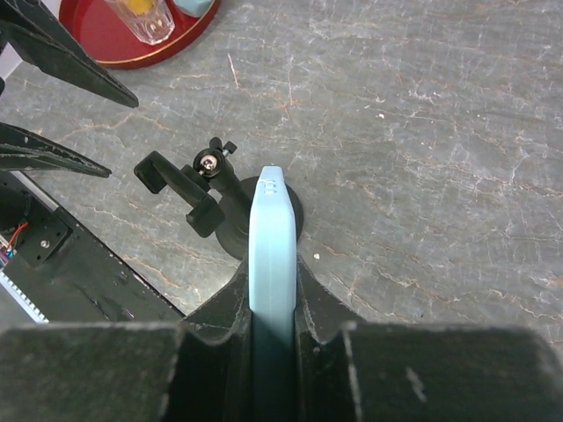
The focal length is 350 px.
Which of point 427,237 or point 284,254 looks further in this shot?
point 427,237

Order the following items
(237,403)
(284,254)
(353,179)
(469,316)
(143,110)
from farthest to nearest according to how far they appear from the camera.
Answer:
(143,110) > (353,179) > (469,316) > (284,254) > (237,403)

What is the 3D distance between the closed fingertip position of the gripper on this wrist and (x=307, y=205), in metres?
0.285

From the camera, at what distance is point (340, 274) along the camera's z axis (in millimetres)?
397

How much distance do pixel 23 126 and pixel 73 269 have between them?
0.926ft

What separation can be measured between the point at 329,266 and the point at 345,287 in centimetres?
2.9

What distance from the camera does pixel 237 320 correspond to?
0.079 meters

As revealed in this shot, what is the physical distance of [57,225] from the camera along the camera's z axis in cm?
47.9

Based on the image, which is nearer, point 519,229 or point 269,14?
point 519,229

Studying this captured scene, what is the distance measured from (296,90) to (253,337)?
44.6 cm

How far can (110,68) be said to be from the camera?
55.4cm

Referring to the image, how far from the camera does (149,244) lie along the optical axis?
0.453 m

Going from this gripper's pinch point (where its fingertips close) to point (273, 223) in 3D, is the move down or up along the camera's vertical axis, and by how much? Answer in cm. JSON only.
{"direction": "up", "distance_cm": 1.8}

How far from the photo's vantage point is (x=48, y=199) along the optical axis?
506mm

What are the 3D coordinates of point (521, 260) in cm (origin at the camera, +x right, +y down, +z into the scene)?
(26.0, 5.3, 36.7)

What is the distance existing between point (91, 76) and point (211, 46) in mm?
370

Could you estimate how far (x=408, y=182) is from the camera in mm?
415

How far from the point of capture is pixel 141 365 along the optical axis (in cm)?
3.2

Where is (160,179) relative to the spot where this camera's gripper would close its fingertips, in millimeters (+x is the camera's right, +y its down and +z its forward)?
(-75, -41, 72)

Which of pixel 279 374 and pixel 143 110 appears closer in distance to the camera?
pixel 279 374

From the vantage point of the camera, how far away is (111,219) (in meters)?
0.476

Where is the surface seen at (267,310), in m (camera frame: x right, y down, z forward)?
(-0.003, 0.025, 0.087)

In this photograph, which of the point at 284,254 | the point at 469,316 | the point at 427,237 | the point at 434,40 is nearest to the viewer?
the point at 284,254

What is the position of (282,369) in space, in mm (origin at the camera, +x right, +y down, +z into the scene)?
(1, 41, 89)

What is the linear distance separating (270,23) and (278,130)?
0.631ft

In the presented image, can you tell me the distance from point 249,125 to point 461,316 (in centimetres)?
35.1

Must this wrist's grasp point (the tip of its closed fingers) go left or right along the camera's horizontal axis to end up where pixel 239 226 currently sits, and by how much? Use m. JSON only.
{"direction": "left", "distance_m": 0.045}
